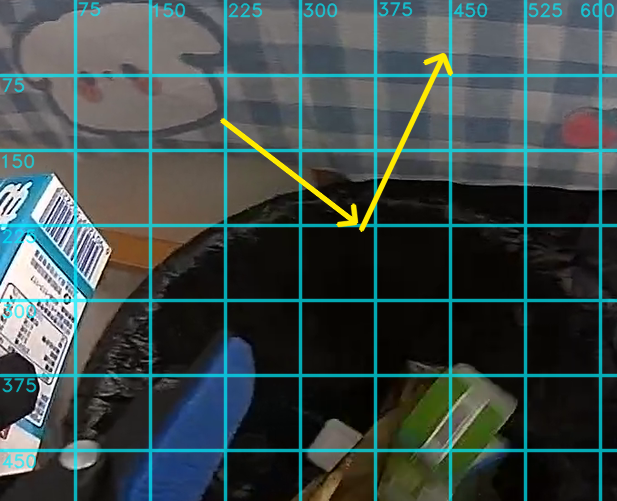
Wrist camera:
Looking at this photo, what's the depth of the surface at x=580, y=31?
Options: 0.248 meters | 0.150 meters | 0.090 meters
0.150 meters
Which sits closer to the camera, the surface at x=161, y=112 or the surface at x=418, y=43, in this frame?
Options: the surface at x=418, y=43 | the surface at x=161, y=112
the surface at x=418, y=43
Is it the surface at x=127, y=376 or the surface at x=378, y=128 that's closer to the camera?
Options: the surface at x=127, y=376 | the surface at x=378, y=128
the surface at x=378, y=128
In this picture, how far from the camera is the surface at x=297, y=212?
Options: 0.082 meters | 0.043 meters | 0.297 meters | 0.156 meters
0.297 meters
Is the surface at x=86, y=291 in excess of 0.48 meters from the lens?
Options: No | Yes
No
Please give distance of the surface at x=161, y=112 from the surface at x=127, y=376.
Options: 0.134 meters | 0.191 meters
0.134 meters
